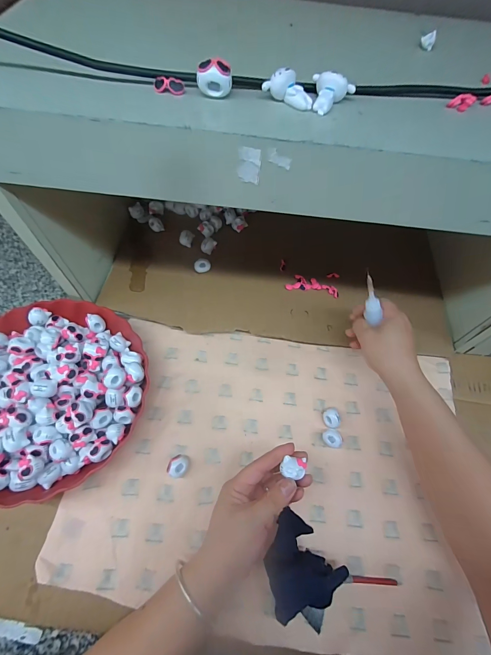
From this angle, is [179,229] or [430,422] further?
[179,229]

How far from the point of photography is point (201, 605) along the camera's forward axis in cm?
24.6

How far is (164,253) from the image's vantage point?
505 mm

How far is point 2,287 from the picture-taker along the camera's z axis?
481 millimetres

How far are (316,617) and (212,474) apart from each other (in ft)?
0.580

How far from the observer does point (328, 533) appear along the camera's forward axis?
1.060ft

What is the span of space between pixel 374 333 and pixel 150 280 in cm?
34.1

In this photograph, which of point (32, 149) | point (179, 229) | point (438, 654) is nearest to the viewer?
point (32, 149)

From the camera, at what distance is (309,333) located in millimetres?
434

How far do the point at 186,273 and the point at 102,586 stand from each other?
0.407m

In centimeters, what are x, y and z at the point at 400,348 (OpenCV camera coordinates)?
(17.4, 2.5, 32.1)

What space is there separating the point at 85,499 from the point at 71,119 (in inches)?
14.55

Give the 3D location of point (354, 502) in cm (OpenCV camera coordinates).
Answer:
(13.3, 21.3, 34.0)

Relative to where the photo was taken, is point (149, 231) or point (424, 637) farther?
point (149, 231)

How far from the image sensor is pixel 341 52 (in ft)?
1.035

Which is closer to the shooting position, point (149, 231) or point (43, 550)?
point (43, 550)

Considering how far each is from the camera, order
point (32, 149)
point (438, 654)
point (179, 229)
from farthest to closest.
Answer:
point (179, 229)
point (438, 654)
point (32, 149)

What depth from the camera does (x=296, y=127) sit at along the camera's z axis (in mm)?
222

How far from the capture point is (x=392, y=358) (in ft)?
1.054

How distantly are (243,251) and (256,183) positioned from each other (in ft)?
0.869

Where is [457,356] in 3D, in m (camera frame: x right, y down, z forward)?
(0.321, 0.046, 0.430)

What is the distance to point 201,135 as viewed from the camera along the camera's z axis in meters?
0.218

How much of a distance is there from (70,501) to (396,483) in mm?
390
